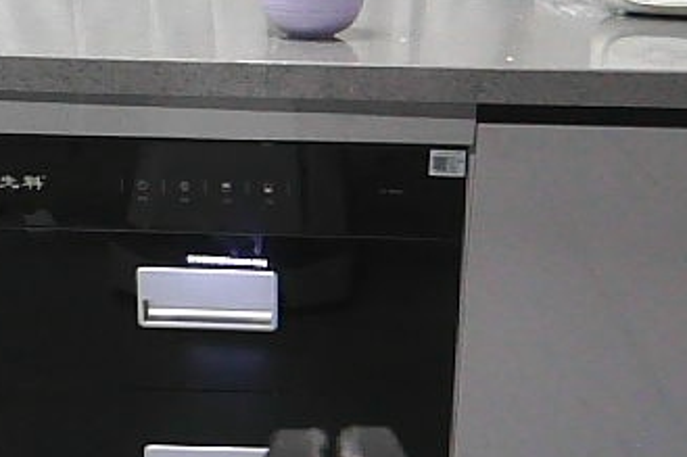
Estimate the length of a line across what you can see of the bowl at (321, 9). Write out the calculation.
Actual size ≈ 11.2 cm
Edges: (264, 9), (360, 9)
Size in pixels = 360 - 264 = 96 px
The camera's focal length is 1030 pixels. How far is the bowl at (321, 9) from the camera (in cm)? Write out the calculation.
Distance from the camera = focal length * actual size / size in pixels = 1030 * 11.2 / 96 = 120.2 cm
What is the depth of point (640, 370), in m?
1.210
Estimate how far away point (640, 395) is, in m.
1.226
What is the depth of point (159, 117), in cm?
112.3
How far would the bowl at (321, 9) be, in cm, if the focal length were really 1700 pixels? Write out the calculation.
Distance from the camera = focal length * actual size / size in pixels = 1700 * 11.2 / 96 = 198.3 cm
